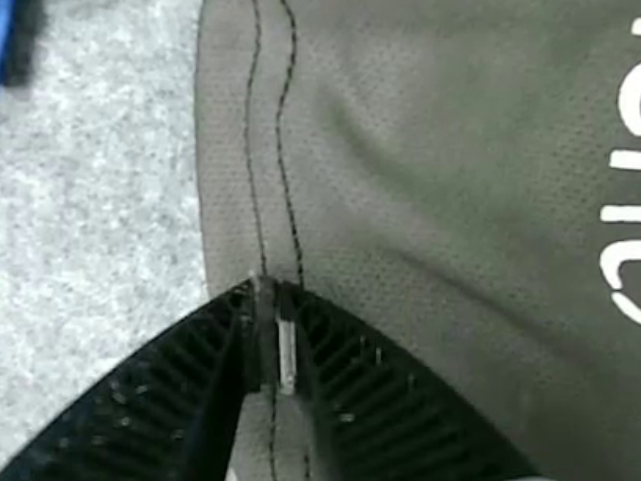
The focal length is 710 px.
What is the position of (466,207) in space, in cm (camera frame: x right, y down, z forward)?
(2.7, -0.6, 13.5)

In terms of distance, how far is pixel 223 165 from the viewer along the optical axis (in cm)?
13.7

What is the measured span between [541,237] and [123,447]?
8.4 centimetres

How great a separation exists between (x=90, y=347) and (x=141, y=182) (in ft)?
0.12

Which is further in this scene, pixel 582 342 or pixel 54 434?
pixel 582 342

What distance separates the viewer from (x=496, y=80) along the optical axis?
135 mm

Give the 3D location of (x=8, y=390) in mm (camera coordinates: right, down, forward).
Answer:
(-68, 32, 157)

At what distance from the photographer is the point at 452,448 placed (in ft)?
0.29

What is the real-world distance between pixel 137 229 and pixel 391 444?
80mm

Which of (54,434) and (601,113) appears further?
(601,113)

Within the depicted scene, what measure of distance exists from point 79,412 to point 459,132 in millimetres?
81

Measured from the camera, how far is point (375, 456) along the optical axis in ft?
0.29

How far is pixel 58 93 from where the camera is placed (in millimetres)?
142

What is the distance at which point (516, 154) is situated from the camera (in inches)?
5.26

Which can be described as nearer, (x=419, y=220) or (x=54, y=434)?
(x=54, y=434)

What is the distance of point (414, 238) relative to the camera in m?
0.14

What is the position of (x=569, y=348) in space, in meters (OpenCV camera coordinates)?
(0.048, 0.021, 0.141)

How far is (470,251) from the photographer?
0.446 feet

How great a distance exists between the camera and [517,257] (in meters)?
0.14

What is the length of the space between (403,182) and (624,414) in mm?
62

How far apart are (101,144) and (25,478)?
0.249ft
